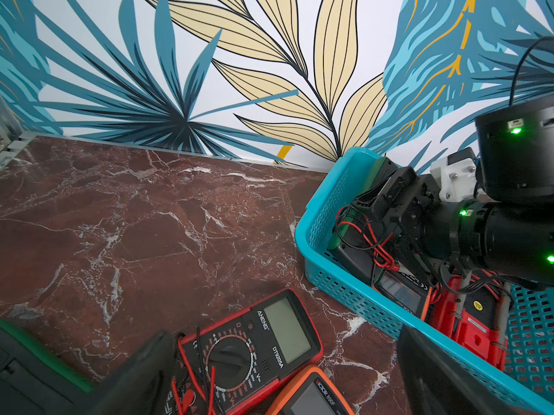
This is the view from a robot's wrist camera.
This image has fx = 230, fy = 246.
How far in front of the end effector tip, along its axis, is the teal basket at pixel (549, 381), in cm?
9
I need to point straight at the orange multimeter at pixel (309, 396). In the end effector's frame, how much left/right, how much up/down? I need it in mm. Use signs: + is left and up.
-23, -179
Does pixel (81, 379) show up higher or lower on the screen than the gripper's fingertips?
Lower
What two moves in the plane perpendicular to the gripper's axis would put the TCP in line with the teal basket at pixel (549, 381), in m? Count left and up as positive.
-0.31, -0.20
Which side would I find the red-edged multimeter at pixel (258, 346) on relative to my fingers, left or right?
left
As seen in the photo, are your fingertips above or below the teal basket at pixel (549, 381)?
Above
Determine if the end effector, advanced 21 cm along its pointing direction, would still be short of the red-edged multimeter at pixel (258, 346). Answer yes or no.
No
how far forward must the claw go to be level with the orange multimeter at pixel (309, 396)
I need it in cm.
7
